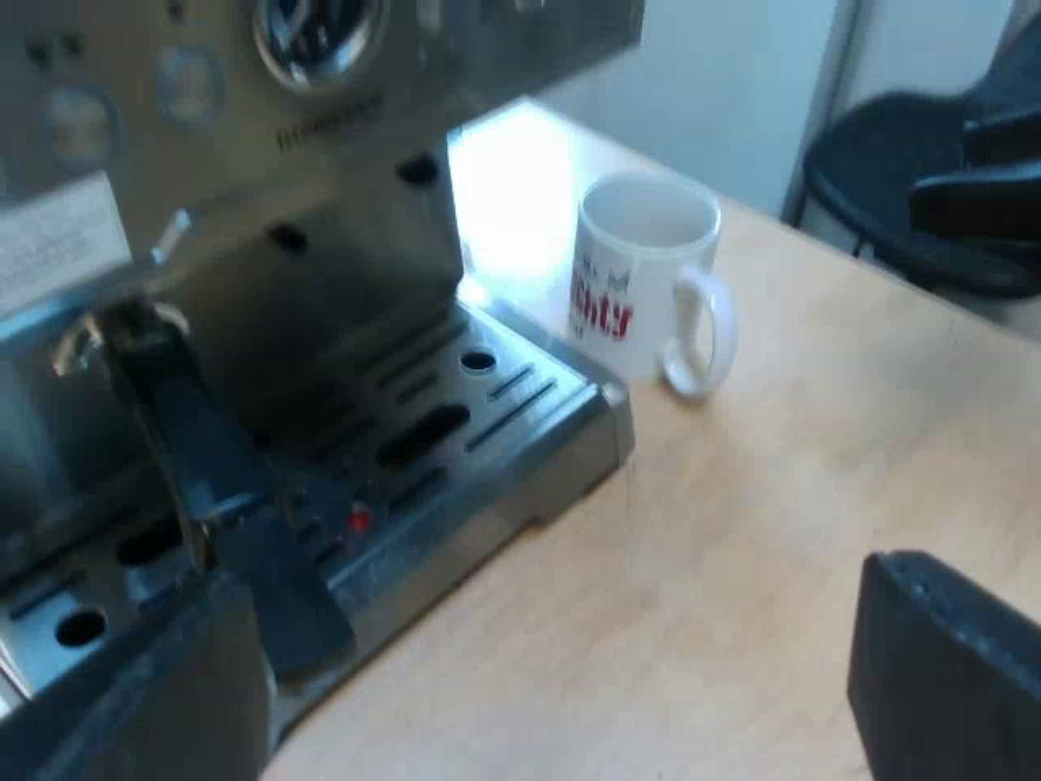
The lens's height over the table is forty centimetres.
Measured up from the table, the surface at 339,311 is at eight centimetres.
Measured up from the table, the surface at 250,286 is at twelve centimetres.
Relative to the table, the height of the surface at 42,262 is twenty-five centimetres.
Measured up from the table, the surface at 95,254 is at twenty-four centimetres.
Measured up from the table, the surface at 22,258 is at twenty-five centimetres.
